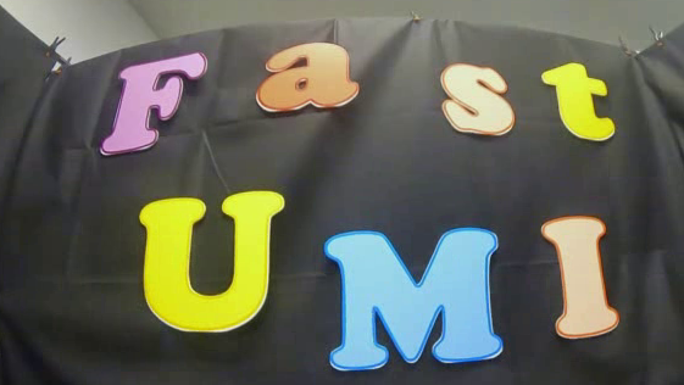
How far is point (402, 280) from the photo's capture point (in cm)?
71.1

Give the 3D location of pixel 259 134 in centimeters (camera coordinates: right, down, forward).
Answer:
(-17.6, -14.5, 81.5)

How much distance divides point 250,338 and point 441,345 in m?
0.367

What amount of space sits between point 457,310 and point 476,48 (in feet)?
2.435

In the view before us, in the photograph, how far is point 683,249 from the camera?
65.7 centimetres

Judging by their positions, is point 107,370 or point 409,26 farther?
point 409,26

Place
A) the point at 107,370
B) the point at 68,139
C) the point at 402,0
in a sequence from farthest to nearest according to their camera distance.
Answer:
the point at 402,0 → the point at 68,139 → the point at 107,370

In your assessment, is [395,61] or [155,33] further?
[155,33]

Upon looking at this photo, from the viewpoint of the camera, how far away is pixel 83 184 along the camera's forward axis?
76.9 centimetres

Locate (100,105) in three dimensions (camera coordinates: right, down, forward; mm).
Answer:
(-617, -291, 844)

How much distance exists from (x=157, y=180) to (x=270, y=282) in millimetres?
354

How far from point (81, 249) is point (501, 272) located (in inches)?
35.66

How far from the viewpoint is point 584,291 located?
0.687 m

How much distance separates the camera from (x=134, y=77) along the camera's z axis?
2.872ft

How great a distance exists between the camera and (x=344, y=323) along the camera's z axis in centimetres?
68.1

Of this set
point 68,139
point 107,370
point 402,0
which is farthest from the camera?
point 402,0

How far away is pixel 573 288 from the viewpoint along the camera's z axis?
0.692 metres

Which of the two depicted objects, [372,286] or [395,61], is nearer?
[372,286]

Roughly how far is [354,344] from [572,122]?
2.559 ft

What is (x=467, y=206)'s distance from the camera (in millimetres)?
767

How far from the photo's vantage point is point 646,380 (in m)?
0.569

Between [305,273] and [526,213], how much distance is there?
1.575ft

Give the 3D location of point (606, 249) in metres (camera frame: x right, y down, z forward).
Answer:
(0.592, 0.115, 0.721)
